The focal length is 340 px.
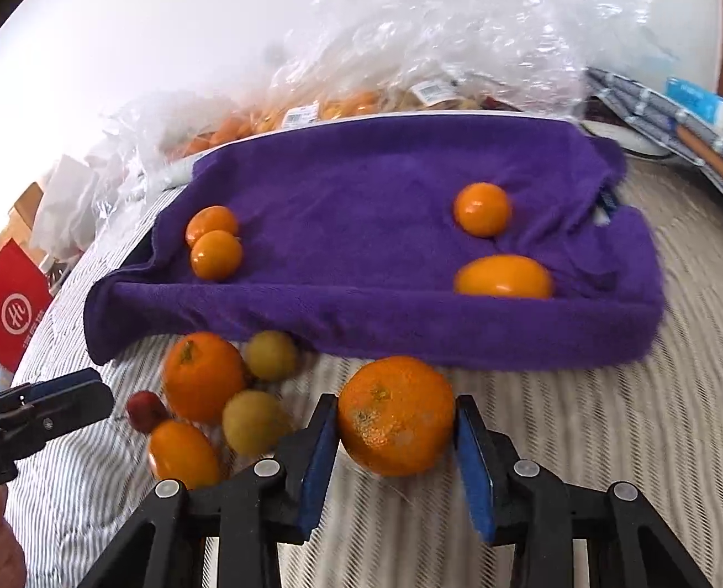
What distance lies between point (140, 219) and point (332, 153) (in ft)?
0.87

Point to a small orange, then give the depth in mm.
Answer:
[182, 452], 114 mm

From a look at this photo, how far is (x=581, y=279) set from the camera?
144 millimetres

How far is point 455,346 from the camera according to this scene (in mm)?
129

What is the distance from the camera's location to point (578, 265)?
0.15 m

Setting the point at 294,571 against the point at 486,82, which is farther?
the point at 486,82

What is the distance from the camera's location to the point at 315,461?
81 mm

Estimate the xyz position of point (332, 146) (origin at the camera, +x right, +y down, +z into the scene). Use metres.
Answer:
(-0.028, -0.134, 0.289)

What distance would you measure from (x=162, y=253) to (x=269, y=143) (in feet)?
0.50

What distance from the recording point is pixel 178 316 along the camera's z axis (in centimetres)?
18.0

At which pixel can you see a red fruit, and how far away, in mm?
(145, 409), 142 mm

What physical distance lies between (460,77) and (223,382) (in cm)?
32.5

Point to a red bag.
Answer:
(8, 305)

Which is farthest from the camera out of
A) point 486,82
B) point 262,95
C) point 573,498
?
point 262,95

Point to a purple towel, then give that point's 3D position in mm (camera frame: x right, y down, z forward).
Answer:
(367, 206), at (4, -60, 229)

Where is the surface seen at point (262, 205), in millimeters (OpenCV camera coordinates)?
(-83, -73, 268)

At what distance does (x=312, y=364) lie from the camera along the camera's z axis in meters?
0.16

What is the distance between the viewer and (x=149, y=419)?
142mm

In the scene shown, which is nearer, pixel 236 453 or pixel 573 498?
pixel 573 498

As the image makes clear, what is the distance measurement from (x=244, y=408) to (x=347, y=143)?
24.2cm

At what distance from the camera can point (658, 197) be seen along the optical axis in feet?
0.62
